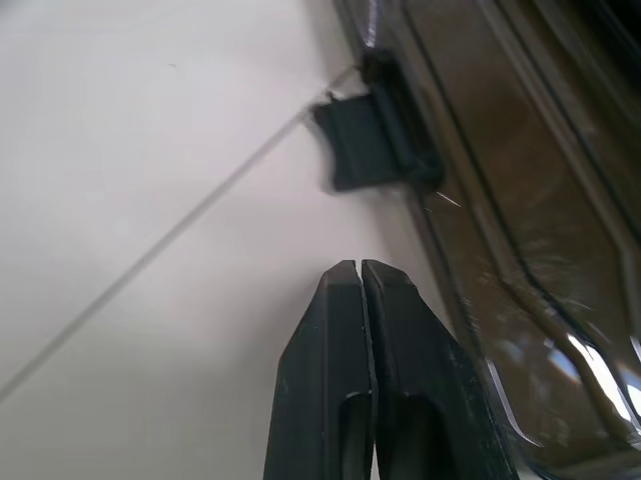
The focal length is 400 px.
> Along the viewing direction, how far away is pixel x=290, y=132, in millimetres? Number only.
140
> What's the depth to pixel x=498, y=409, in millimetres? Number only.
81
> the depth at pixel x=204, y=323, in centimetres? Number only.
11.7
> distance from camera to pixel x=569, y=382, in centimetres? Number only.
7.9
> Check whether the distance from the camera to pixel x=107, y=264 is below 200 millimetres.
yes
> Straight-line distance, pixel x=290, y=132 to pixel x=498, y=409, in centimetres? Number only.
10.6
